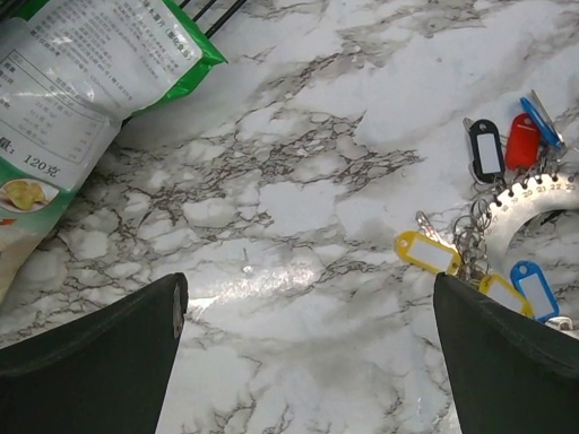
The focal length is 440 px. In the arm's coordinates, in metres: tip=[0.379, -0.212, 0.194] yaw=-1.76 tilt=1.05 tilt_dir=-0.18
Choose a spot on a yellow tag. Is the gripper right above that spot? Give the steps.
Yellow tag: at (416, 248)
Spot straight below the gripper: (321, 299)
Error right in the image: about 0.071 m
Error up in the image: about 0.036 m
Image right, in the arm's axes = (cos(yaw), sin(yaw)) = (cos(-1.76), sin(-1.76)) = (-0.188, -0.982)
Image up, in the arm's axes = (-sin(yaw), cos(yaw)) = (0.982, -0.188)
Move = error right * image right + error up * image up = 0.071 * (-0.188, -0.982) + 0.036 * (0.982, -0.188) = (0.022, -0.076) m
Goal = tip + move = (0.379, -0.212) + (0.022, -0.076) = (0.401, -0.288) m
Length of the move = sqrt(0.022^2 + (-0.076)^2) = 0.079 m
Lined up (within 0.02 m)? 0.079 >= 0.02, so no
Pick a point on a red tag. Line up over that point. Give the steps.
Red tag: at (524, 140)
Spot straight below the gripper: (321, 299)
Error right in the image: about 0.153 m
Error up in the image: about 0.117 m
Image right, in the arm's axes = (cos(yaw), sin(yaw)) = (cos(-1.76), sin(-1.76)) = (-0.188, -0.982)
Image up, in the arm's axes = (-sin(yaw), cos(yaw)) = (0.982, -0.188)
Move = error right * image right + error up * image up = 0.153 * (-0.188, -0.982) + 0.117 * (0.982, -0.188) = (0.086, -0.172) m
Goal = tip + move = (0.379, -0.212) + (0.086, -0.172) = (0.465, -0.384) m
Length of the move = sqrt(0.086^2 + (-0.172)^2) = 0.192 m
Lined up before the move (within 0.02 m)? 0.192 >= 0.02, so no
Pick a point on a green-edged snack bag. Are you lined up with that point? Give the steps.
Green-edged snack bag: at (100, 49)
Spot straight below the gripper: (321, 299)
Error right in the image: about -0.124 m
Error up in the image: about 0.139 m
Image right, in the arm's axes = (cos(yaw), sin(yaw)) = (cos(-1.76), sin(-1.76)) = (-0.188, -0.982)
Image up, in the arm's axes = (-sin(yaw), cos(yaw)) = (0.982, -0.188)
Move = error right * image right + error up * image up = -0.124 * (-0.188, -0.982) + 0.139 * (0.982, -0.188) = (0.160, 0.096) m
Goal = tip + move = (0.379, -0.212) + (0.160, 0.096) = (0.539, -0.116) m
Length of the move = sqrt(0.160^2 + 0.096^2) = 0.187 m
Lined up (within 0.02 m)? 0.187 >= 0.02, so no
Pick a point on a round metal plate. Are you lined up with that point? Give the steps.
Round metal plate: at (544, 193)
Spot straight below the gripper: (321, 299)
Error right in the image: about 0.162 m
Error up in the image: about 0.074 m
Image right, in the arm's axes = (cos(yaw), sin(yaw)) = (cos(-1.76), sin(-1.76)) = (-0.188, -0.982)
Image up, in the arm's axes = (-sin(yaw), cos(yaw)) = (0.982, -0.188)
Move = error right * image right + error up * image up = 0.162 * (-0.188, -0.982) + 0.074 * (0.982, -0.188) = (0.042, -0.173) m
Goal = tip + move = (0.379, -0.212) + (0.042, -0.173) = (0.421, -0.385) m
Length of the move = sqrt(0.042^2 + (-0.173)^2) = 0.178 m
Lined up (within 0.02 m)? 0.178 >= 0.02, so no
